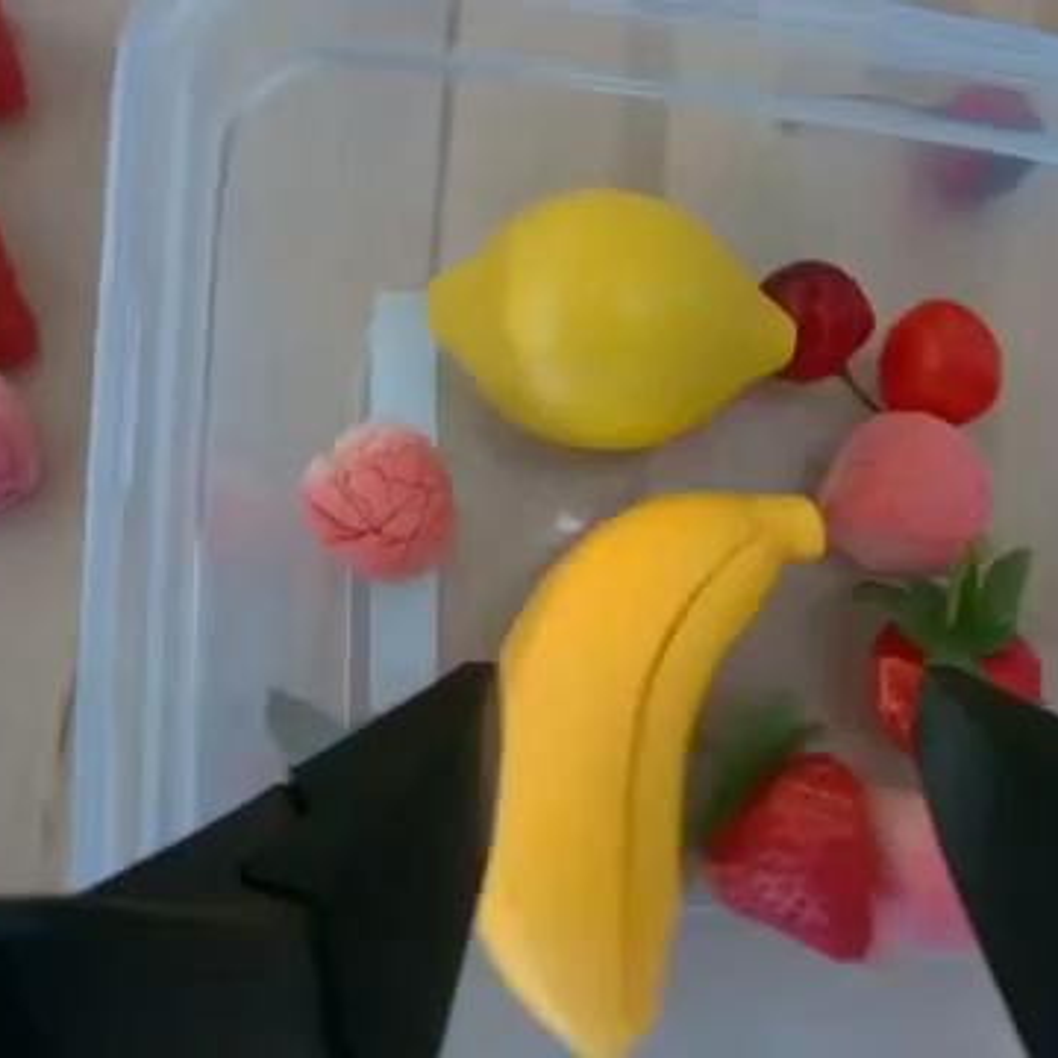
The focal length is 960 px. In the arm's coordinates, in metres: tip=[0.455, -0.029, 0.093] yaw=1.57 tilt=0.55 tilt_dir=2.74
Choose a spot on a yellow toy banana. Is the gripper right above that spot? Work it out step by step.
Yellow toy banana: at (601, 747)
Going straight down, the gripper lands at: (628, 699)
Gap right in the image ≈ -0.004 m
Gap up in the image ≈ -0.007 m
Image right, in the arm's axes = (cos(yaw), sin(yaw)) = (cos(1.57), sin(1.57)) = (0.001, 1.000)
Image up, in the arm's axes = (-sin(yaw), cos(yaw)) = (-1.000, 0.001)
Move = gap right × image right + gap up × image up = -0.004 × (0.001, 1.000) + (-0.007) × (-1.000, 0.001) = (0.007, -0.004) m
Goal = tip + move = (0.455, -0.029) + (0.007, -0.004) = (0.462, -0.033) m
Length of the move = √(0.007² + (-0.004)²) = 0.008 m
Lined up (within 0.02 m)? 0.008 < 0.02, so yes
